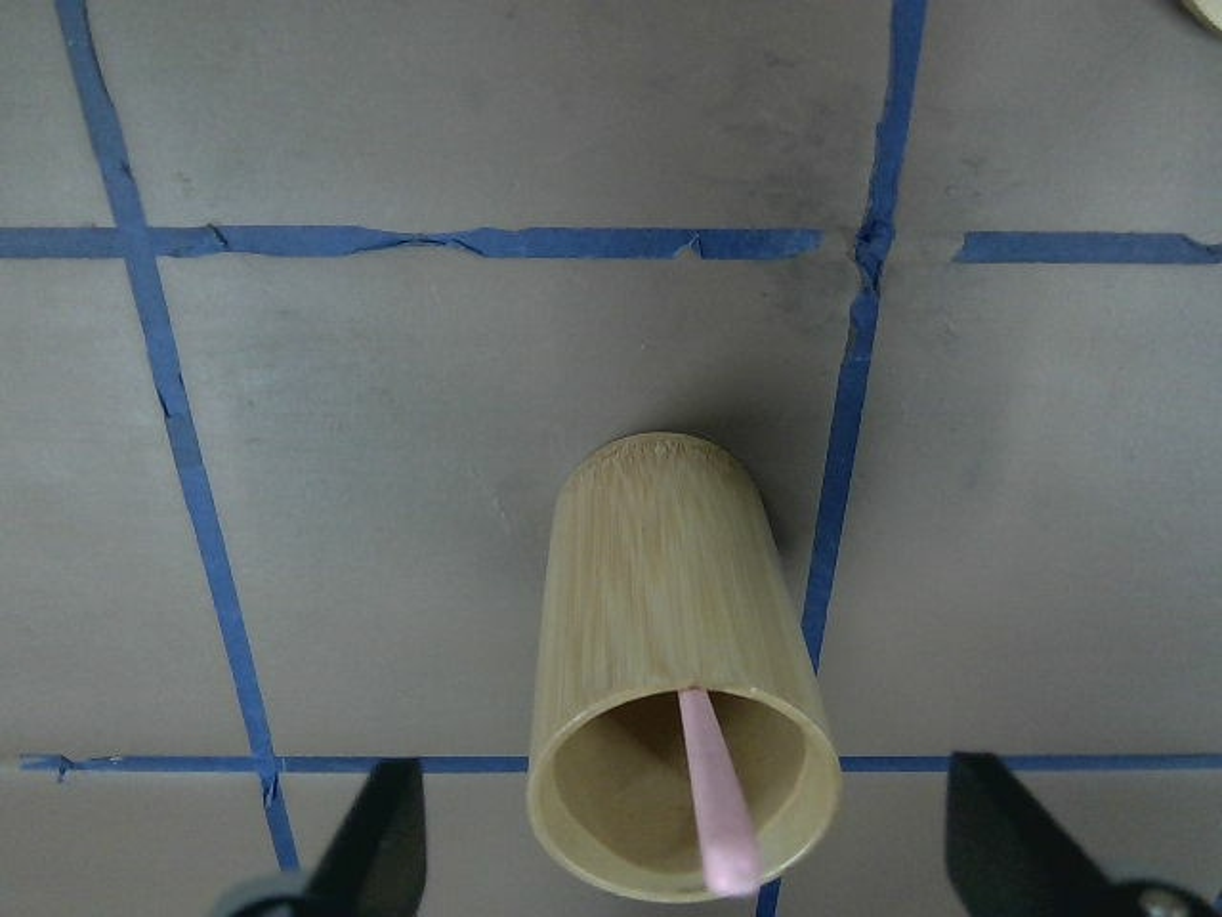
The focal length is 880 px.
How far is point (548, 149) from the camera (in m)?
0.268
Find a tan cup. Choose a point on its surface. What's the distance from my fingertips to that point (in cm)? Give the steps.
Where the fingertips would meet: at (682, 784), depth: about 16.0 cm
Tan cup: at (663, 597), depth: about 23.3 cm
Forward = object depth - fingertip depth = 23.3 - 16.0 = 7.3 cm
Right of the fingertips: about 0.0 cm
Down from the fingertips: about -2.2 cm
Distance = sqrt(forward^2 + right^2 + down^2) = sqrt(7.3^2 + 0.0^2 + (-2.2)^2) = 7.6 cm
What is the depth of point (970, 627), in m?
0.361
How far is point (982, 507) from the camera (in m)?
0.333
